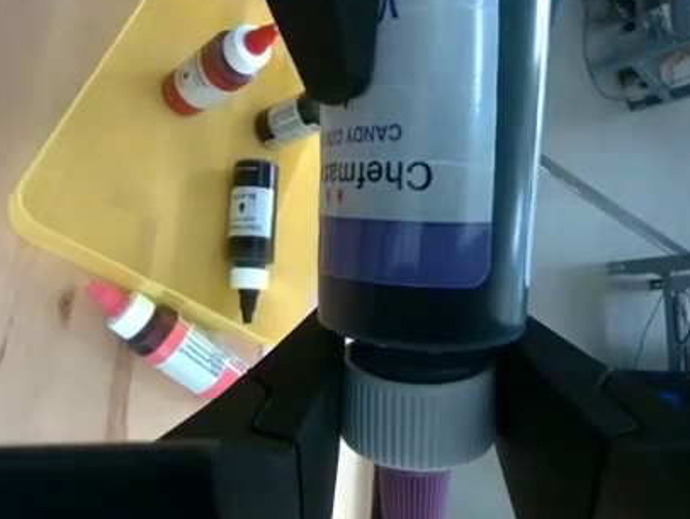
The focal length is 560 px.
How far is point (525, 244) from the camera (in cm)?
8.1
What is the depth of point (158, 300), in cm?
35.6
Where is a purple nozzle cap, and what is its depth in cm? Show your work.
Location: (413, 489)
Opposite edges: (382, 506), (446, 511)
Size in the image = √((446 - 382)² + (511 - 506)²) = 64 px
True size ≈ 1.0 cm
Distance = focal length · true size / size in the image = 560 · 1.0 / 64 = 8.8 cm
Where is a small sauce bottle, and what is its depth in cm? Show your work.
Location: (225, 65)
Opposite edges: (206, 45), (238, 87)
Size in the image = √((238 - 206)² + (87 - 45)²) = 53 px
True size ≈ 3.2 cm
Distance = focal length · true size / size in the image = 560 · 3.2 / 53 = 33.8 cm
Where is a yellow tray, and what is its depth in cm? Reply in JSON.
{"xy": [123, 193], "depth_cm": 37.3}
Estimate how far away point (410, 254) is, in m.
0.076
